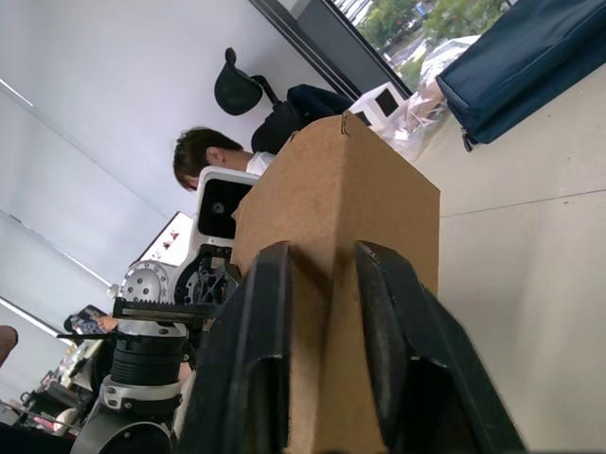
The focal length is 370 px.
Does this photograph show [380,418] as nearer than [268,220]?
Yes

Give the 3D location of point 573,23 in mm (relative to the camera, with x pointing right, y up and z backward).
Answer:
(274, 205, -372)

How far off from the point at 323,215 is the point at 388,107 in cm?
72.4

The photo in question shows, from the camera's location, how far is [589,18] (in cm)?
35.4

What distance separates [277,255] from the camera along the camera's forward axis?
0.09 m

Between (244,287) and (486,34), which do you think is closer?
(244,287)

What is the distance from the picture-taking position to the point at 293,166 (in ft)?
0.42

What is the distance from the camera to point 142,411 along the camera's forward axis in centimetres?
28.1

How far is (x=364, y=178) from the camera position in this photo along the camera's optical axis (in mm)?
112

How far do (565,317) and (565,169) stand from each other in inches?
5.79

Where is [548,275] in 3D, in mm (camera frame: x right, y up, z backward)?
(174, -36, -261)

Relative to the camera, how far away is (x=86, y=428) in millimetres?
276

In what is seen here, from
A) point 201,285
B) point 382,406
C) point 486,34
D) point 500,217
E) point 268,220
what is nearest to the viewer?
point 382,406

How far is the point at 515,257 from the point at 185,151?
3.673ft

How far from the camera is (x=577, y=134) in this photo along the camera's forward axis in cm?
33.1

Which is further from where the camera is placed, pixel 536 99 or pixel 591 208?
pixel 536 99

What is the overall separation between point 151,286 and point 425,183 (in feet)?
0.68

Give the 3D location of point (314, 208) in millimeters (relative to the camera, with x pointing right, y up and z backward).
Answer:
(3, 5, -109)

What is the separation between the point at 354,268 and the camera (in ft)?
0.33

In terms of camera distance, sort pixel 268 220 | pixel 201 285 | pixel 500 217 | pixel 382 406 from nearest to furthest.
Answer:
pixel 382 406
pixel 268 220
pixel 201 285
pixel 500 217

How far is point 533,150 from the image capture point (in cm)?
36.4

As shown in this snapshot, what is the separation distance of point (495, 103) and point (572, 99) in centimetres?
6.9

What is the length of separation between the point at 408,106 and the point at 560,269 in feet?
1.29
